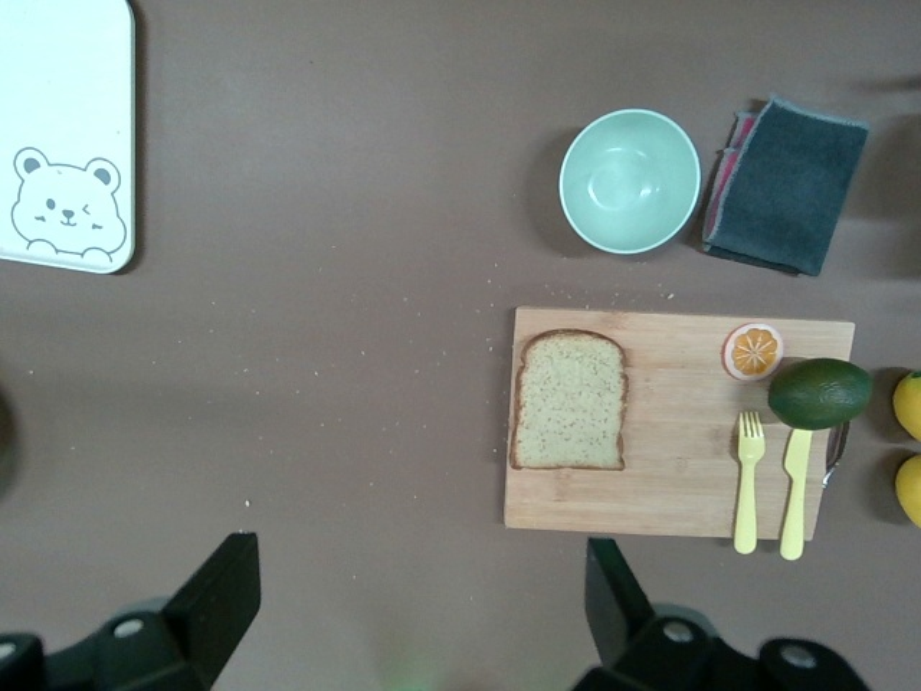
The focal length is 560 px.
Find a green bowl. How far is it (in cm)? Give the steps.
Pixel: (631, 166)
Opposite edges: (630, 110), (630, 252)
Size in the image = 252 - 110 = 142 px
True size ≈ 11.9 cm
Depth = focal length · true size / size in the image = 560 · 11.9 / 142 = 46.9 cm
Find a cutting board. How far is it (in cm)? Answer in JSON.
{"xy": [677, 485], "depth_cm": 57.7}
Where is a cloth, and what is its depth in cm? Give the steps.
Pixel: (787, 164)
Opposite edges: (718, 167), (842, 206)
Size in the image = √((842 - 718)² + (206 - 167)²) = 130 px
True size ≈ 11.8 cm
Depth = focal length · true size / size in the image = 560 · 11.8 / 130 = 50.8 cm
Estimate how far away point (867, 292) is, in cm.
53.6
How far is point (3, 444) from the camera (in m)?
0.611
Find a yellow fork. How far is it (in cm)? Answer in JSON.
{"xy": [750, 423], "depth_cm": 55.2}
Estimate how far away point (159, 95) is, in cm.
52.3
